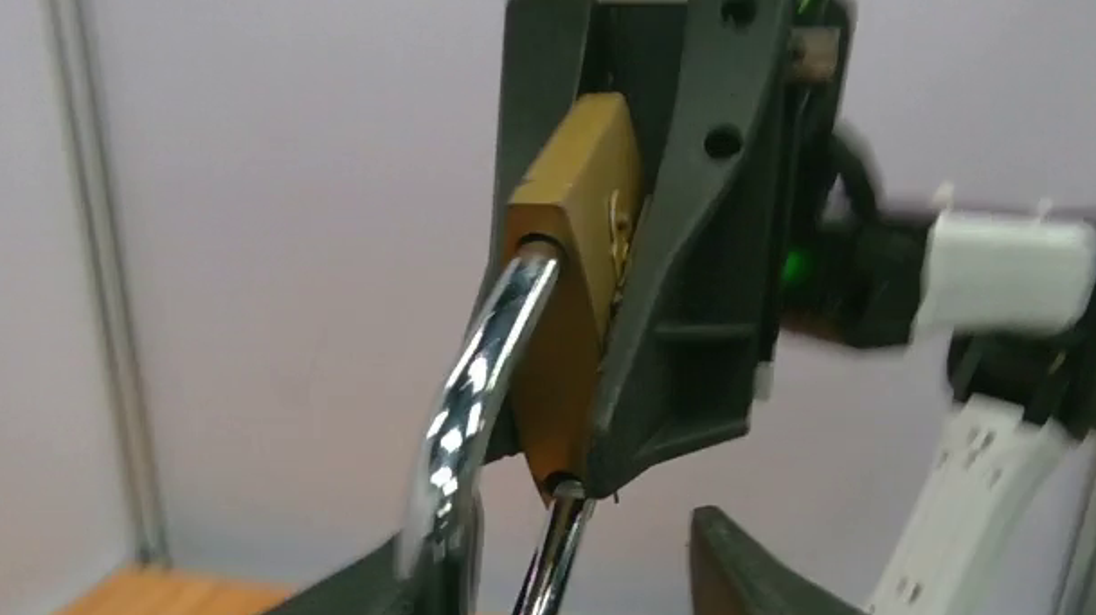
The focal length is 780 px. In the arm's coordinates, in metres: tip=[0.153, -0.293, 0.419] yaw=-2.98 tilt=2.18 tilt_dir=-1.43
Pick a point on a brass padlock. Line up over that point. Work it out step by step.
Brass padlock: pixel (574, 204)
Where the gripper would land: (582, 514)
Gap right in the picture ≈ -0.001 m
Gap up in the picture ≈ -0.016 m (measured in the arm's xy plane; from this camera angle, the point appears above the landing spot)
Picture right, in the arm's axes = (cos(yaw), sin(yaw)) = (cos(-2.98), sin(-2.98)) = (-0.987, -0.161)
Picture up, in the arm's axes = (-sin(yaw), cos(yaw)) = (0.161, -0.987)
Move = gap right * picture right + gap up * picture up = -0.001 * (-0.987, -0.161) + (-0.016) * (0.161, -0.987) = (-0.002, 0.016) m
Target = tip + move = (0.153, -0.293) + (-0.002, 0.016) = (0.151, -0.277) m
Distance to move = sqrt((-0.002)^2 + 0.016^2) = 0.016 m
Lined up before the move (within 0.02 m)? 0.016 < 0.02, so yes
